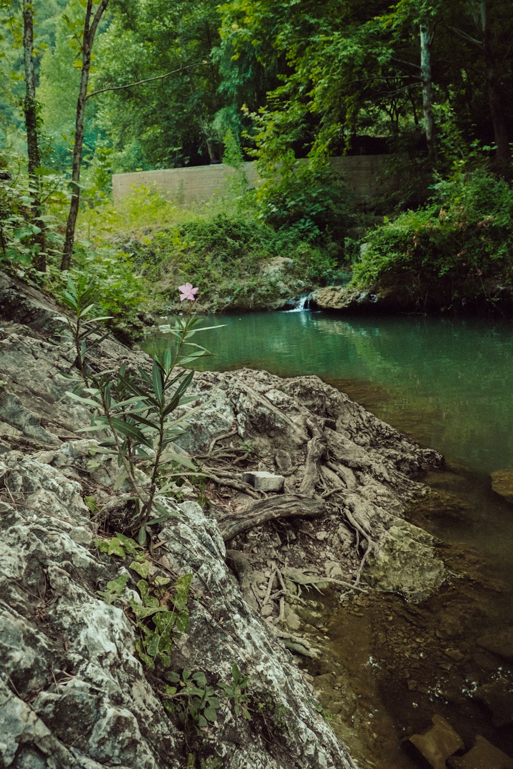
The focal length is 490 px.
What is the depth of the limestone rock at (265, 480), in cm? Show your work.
Edges: (241, 478), (284, 484)
Real size ≈ 31.7 cm
Size in pixels = sqrt((284 - 241)^2 + (484 - 478)^2) = 43 px
Distance = focal length * real size / size in pixels = 490 * 31.7 / 43 = 361.2 cm
